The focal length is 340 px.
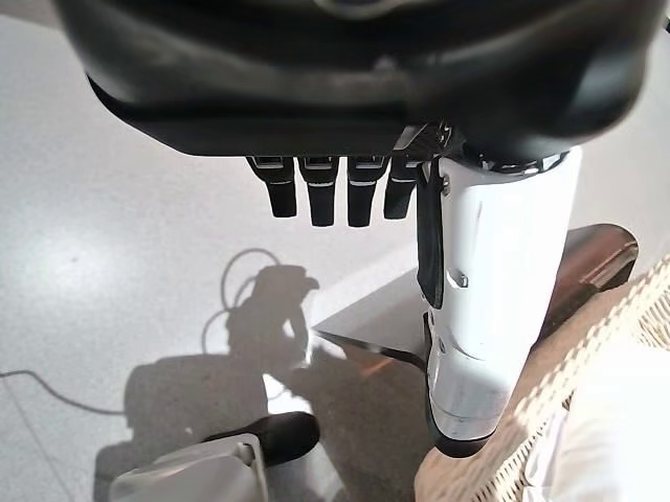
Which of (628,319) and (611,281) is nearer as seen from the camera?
(628,319)

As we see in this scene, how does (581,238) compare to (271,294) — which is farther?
(271,294)

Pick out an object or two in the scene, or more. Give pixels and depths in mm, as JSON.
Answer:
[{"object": "basket", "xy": [587, 356], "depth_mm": 217}]

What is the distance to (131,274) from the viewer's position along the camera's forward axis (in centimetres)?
56.7

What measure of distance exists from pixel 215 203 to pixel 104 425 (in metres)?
0.385

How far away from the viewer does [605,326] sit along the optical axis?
0.235 metres

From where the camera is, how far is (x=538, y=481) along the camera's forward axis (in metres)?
0.228

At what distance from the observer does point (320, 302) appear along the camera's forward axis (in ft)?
2.017

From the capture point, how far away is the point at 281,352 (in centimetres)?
57.5

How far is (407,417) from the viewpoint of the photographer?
58.1 centimetres

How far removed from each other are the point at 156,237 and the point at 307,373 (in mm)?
351

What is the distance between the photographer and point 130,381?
1.708 feet

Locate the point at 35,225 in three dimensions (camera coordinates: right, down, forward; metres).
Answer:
(-0.512, -0.035, 0.561)

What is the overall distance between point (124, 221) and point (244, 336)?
29.0cm

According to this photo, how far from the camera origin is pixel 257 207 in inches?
25.41

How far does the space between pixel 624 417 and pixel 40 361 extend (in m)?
0.701

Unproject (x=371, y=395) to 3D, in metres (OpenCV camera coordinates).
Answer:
(0.047, 0.256, 0.581)

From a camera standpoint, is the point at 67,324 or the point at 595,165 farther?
the point at 595,165
